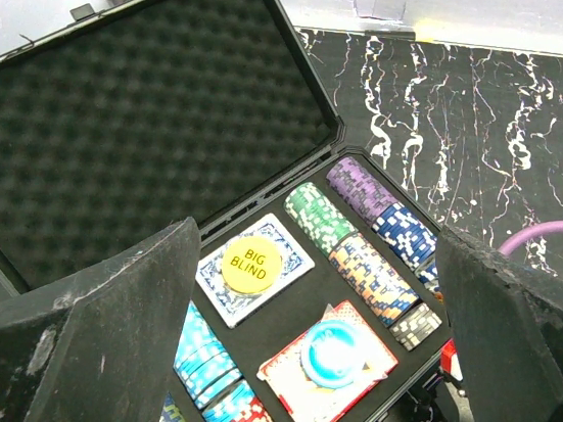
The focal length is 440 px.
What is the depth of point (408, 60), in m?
0.609
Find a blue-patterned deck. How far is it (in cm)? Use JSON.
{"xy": [290, 250], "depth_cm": 39.9}
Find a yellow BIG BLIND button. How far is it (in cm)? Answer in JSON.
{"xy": [251, 265], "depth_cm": 37.4}
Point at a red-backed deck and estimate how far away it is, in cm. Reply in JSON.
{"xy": [284, 373], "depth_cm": 34.3}
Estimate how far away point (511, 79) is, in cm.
59.8
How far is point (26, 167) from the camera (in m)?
0.366
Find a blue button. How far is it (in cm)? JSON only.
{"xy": [335, 356], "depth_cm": 33.6}
